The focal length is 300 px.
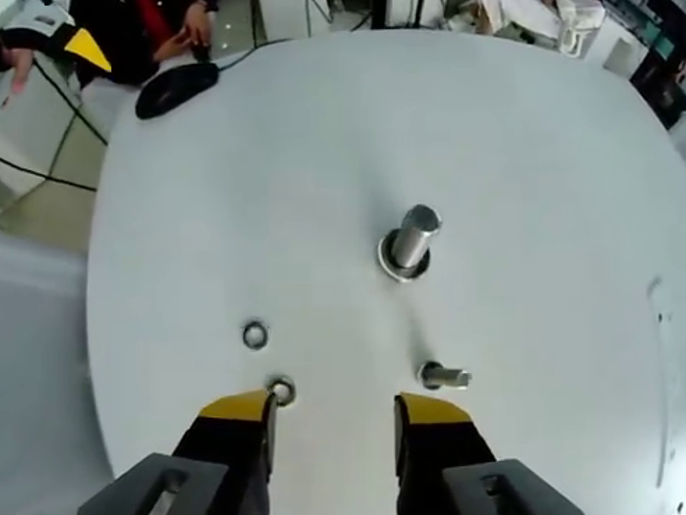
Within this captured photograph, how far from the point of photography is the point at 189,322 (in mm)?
189

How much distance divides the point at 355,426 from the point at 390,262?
10.9cm

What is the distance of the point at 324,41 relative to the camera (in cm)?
30.9

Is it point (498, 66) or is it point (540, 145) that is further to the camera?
point (498, 66)

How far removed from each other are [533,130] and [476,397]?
0.947 ft

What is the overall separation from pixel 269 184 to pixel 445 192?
144 mm

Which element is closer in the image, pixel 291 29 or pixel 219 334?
pixel 219 334

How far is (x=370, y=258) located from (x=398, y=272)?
0.027 metres

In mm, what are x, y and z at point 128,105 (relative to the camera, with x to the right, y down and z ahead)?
(-284, -212, 281)

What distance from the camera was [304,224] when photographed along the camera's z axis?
216mm

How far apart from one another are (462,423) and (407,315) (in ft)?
0.389

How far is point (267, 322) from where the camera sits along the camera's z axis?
7.50 inches

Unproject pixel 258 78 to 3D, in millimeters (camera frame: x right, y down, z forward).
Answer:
(-92, -204, 280)

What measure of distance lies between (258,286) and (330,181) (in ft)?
0.324

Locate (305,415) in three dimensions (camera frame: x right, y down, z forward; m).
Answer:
(-0.023, 0.101, 0.169)

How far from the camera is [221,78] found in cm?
28.4

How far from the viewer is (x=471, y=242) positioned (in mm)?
213

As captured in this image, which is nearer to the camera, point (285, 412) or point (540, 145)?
point (285, 412)

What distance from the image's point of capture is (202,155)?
0.791 ft

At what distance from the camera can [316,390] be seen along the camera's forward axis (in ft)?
0.576

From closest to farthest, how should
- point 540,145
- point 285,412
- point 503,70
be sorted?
point 285,412, point 540,145, point 503,70

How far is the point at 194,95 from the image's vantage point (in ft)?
0.888

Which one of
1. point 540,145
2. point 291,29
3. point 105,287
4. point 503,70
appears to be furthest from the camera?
point 291,29
